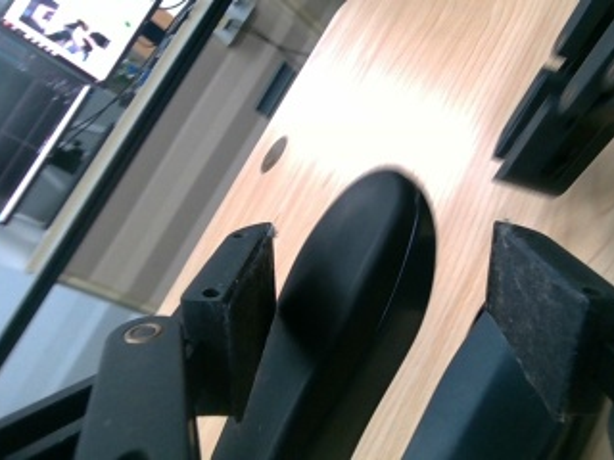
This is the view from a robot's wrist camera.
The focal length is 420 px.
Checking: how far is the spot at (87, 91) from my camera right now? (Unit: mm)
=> Maybe 1755 millimetres.
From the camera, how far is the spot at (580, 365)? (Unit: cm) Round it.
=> The camera is 7 centimetres from the spot at (580, 365).
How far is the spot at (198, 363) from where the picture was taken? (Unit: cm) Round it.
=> About 8 centimetres from the camera.
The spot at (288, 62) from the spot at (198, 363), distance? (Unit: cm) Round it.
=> Approximately 163 centimetres.
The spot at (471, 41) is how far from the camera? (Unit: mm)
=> Maybe 281 millimetres.
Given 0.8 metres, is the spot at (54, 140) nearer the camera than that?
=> No
